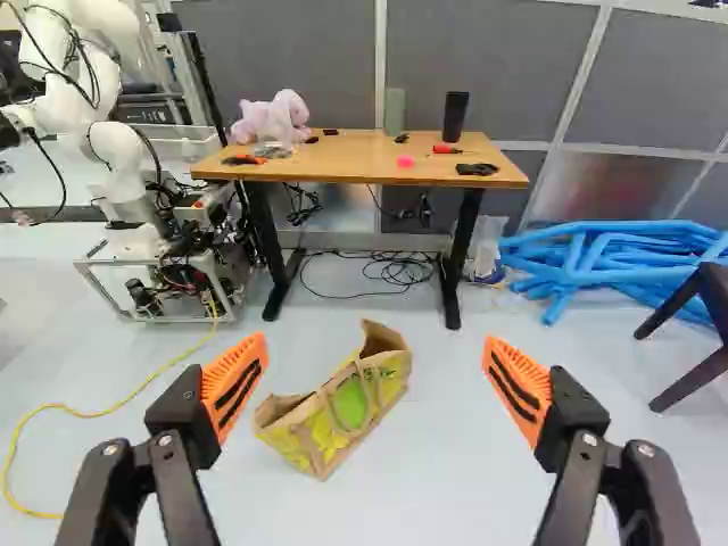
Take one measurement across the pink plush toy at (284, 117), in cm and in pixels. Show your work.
Actual size ~ 24.9 cm
Edge pixels: (242, 117), (308, 117)
Size in the image = 308 - 242 = 66 px
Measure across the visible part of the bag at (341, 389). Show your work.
Actual size ~ 47.1 cm
Edge pixels: (281, 454), (396, 332)
Size in the image = sqrt((396 - 281)**2 + (454 - 332)**2) = 168 px
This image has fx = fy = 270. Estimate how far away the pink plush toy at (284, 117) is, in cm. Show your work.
Distance = focal length * actual size / size in the image = 270 * 24.9 / 66 = 101.9 cm
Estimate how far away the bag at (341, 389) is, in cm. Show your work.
Distance = focal length * actual size / size in the image = 270 * 47.1 / 168 = 75.7 cm
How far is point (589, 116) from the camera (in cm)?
126.7
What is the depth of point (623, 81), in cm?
117.4
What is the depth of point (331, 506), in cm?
78.5
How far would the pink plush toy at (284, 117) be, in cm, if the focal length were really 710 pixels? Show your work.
Distance = focal length * actual size / size in the image = 710 * 24.9 / 66 = 267.9 cm
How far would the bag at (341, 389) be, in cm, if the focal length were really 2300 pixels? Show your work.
Distance = focal length * actual size / size in the image = 2300 * 47.1 / 168 = 644.8 cm
